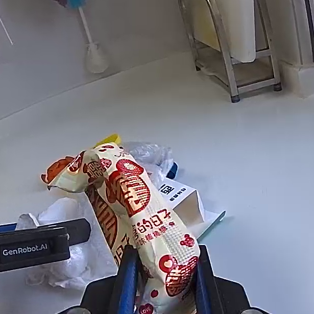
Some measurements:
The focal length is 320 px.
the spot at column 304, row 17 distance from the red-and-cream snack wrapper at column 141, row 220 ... 37.8 cm.
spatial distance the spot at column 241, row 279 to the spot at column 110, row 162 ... 12.8 cm.
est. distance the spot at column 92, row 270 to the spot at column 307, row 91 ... 35.6 cm.
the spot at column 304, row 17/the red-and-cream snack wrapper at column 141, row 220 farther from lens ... The spot at column 304, row 17.
